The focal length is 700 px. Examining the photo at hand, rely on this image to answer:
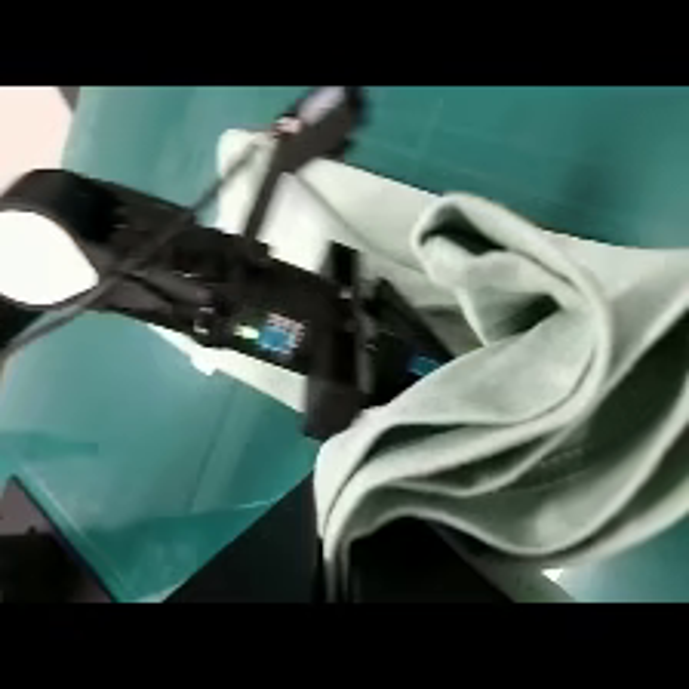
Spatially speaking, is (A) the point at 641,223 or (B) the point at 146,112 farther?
(B) the point at 146,112

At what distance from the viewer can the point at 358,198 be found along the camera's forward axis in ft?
1.600

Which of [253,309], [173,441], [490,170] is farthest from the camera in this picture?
[173,441]

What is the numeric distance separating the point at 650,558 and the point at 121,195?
13.10 inches

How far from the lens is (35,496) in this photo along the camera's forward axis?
0.828 meters

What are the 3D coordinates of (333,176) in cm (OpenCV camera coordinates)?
(2.5, -14.8, 50.4)

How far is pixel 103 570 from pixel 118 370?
207 mm

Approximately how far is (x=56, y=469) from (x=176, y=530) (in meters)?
0.222

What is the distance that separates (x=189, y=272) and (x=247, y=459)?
29.5 centimetres

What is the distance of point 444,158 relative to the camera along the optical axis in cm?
48.5

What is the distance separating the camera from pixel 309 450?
1.801 ft

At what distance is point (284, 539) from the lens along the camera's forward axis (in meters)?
0.125

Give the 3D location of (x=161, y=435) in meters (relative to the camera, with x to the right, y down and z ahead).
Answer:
(-0.131, 0.050, 0.676)

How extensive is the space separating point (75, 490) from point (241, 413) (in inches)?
10.81

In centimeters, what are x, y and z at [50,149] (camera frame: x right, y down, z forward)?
(-29.8, -28.2, 85.0)

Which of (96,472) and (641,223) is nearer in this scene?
(641,223)

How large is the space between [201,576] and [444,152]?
1.427 ft

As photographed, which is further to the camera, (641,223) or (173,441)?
(173,441)

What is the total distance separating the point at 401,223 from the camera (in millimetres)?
462

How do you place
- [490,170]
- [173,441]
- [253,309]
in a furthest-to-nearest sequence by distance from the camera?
[173,441] → [490,170] → [253,309]

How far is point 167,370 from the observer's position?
0.673 metres

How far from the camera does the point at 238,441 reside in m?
0.604

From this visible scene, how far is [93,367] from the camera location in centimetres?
75.9
